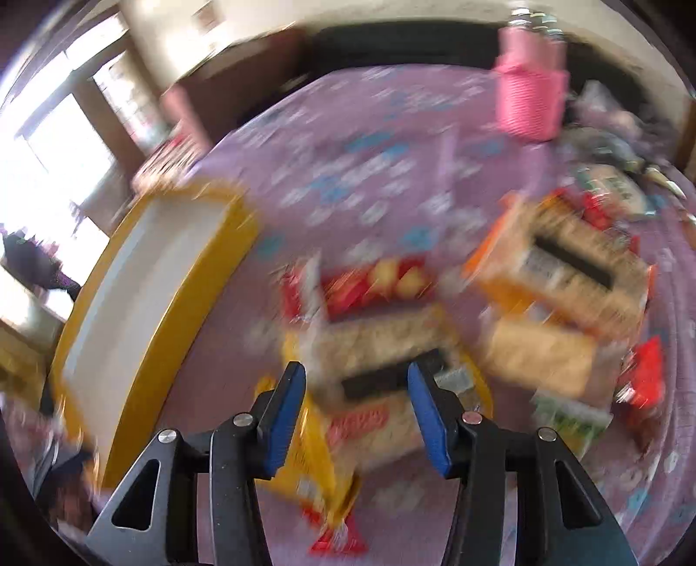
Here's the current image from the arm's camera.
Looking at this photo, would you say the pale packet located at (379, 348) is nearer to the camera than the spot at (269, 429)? No.
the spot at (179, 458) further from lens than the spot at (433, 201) No.
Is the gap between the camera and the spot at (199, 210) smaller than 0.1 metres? No.
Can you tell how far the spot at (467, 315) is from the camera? About 0.158 metres.
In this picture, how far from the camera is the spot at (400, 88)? About 0.351 metres.
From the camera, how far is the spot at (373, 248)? About 0.196 metres.
